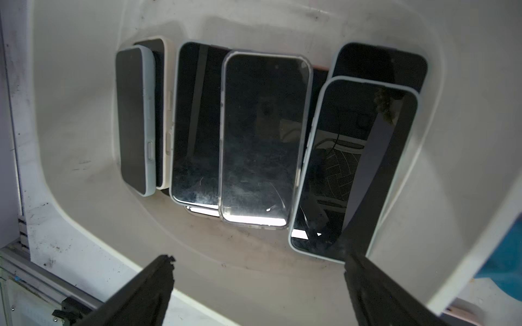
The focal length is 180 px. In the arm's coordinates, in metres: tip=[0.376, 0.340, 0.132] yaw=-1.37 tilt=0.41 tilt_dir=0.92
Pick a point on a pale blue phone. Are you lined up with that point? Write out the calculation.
Pale blue phone: pixel (353, 169)
Going straight down, the gripper lands at: (284, 202)
Offset right in the picture ≈ 0.060 m
Offset up in the picture ≈ 0.033 m
Picture right, in the arm's axes = (cos(yaw), sin(yaw)) = (cos(-1.37), sin(-1.37)) = (0.199, -0.980)
Picture up, in the arm's axes = (-sin(yaw), cos(yaw)) = (0.980, 0.199)
Move = offset right · picture right + offset up · picture up = 0.060 · (0.199, -0.980) + 0.033 · (0.980, 0.199) = (0.044, -0.052) m
Goal = tip + move = (0.376, 0.340) + (0.044, -0.052) = (0.420, 0.288) m
Length of the move = √(0.044² + (-0.052)²) = 0.068 m
Lined up (within 0.02 m)? 0.068 ≥ 0.02, so no
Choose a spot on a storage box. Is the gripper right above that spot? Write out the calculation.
Storage box: pixel (85, 113)
Going straight down, the gripper lands at: (284, 202)
Offset right in the picture ≈ -0.227 m
Offset up in the picture ≈ 0.081 m
Picture right, in the arm's axes = (cos(yaw), sin(yaw)) = (cos(-1.37), sin(-1.37)) = (0.199, -0.980)
Picture up, in the arm's axes = (-sin(yaw), cos(yaw)) = (0.980, 0.199)
Move = offset right · picture right + offset up · picture up = -0.227 · (0.199, -0.980) + 0.081 · (0.980, 0.199) = (0.034, 0.239) m
Goal = tip + move = (0.376, 0.340) + (0.034, 0.239) = (0.410, 0.579) m
Length of the move = √(0.034² + 0.239²) = 0.241 m
Lined up (within 0.02 m)? 0.241 ≥ 0.02, so no
